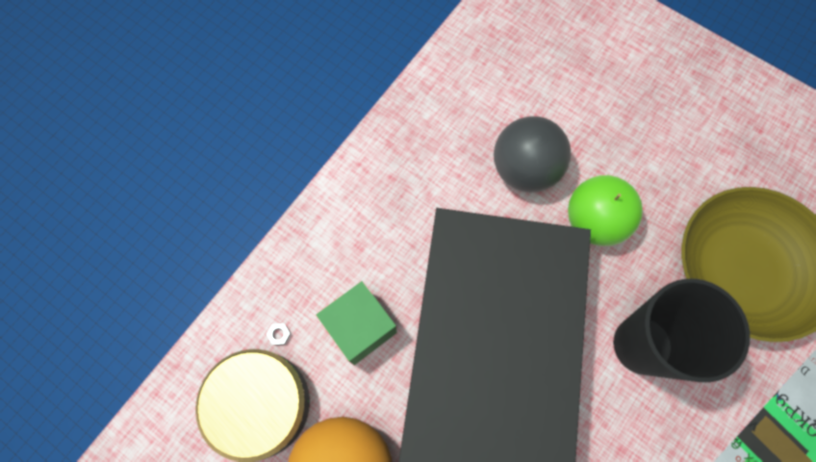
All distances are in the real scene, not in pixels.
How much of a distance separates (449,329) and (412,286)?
7.7 centimetres

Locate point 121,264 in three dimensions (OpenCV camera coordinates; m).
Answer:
(-0.628, 0.073, 1.299)

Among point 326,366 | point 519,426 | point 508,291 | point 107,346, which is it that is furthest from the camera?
point 107,346

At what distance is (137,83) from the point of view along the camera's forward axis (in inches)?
56.31

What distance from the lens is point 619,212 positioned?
0.480 m

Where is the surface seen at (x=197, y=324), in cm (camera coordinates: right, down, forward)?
(-18.2, 8.1, 51.1)

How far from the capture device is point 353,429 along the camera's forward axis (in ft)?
1.409

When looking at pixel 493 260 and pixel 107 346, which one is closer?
pixel 493 260

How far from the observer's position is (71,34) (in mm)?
1472

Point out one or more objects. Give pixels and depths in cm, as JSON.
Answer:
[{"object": "bowl", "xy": [757, 258], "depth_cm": 52.0}, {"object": "nut", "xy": [274, 329], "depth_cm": 50.4}]

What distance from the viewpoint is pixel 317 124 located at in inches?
54.88

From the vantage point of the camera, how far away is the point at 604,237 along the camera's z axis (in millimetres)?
489

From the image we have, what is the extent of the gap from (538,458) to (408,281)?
0.179 m

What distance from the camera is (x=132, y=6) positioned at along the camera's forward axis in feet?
4.905

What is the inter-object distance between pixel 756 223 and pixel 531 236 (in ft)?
0.715

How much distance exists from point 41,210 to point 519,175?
49.04 inches

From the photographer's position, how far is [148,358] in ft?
4.065

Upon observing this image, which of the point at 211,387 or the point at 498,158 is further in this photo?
the point at 498,158
